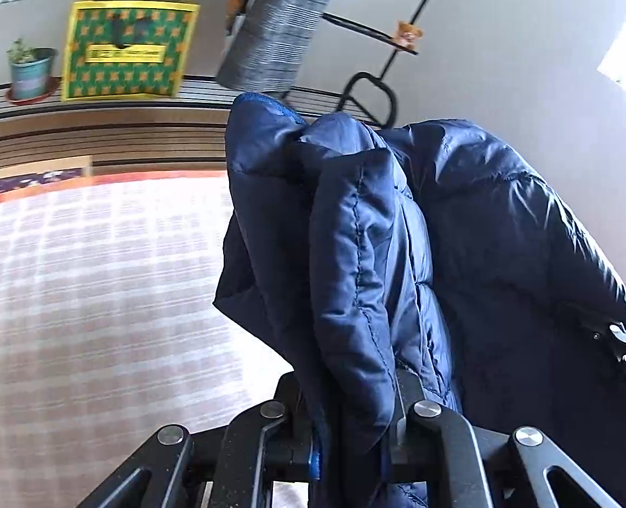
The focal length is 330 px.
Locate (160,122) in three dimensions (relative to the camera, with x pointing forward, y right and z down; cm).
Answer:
(112.6, -59.6, -50.5)

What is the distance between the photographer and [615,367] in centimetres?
11.9

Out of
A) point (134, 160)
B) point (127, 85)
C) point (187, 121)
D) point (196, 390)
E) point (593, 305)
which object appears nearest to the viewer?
point (593, 305)

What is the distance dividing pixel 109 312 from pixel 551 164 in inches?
49.92

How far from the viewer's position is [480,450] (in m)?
0.059

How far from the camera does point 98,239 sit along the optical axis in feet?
1.095

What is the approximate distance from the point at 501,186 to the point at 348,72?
1.463m

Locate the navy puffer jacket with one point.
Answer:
(374, 264)

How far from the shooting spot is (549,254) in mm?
160

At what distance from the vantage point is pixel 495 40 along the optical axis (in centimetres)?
98.8

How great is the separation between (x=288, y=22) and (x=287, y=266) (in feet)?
2.694

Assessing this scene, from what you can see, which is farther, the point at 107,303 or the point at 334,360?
the point at 107,303

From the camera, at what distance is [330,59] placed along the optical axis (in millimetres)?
1315

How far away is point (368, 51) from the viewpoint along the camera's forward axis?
134.5 centimetres

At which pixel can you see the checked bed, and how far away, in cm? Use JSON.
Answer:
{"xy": [65, 297], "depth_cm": 27.1}

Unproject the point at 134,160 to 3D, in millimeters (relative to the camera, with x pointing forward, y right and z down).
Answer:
(940, -582, -301)

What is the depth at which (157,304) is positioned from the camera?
0.313 meters

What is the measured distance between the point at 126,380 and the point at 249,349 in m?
0.126

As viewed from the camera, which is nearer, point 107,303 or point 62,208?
point 107,303
